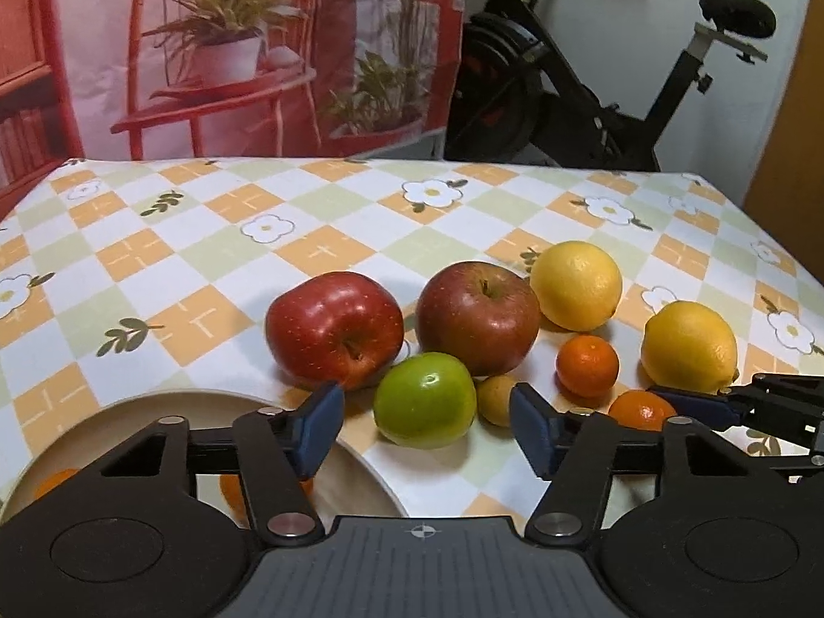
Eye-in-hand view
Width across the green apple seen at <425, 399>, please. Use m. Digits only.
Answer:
0.047
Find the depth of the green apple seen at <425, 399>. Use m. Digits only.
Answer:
0.194
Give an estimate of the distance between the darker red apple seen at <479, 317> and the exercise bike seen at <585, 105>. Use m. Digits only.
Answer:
0.986
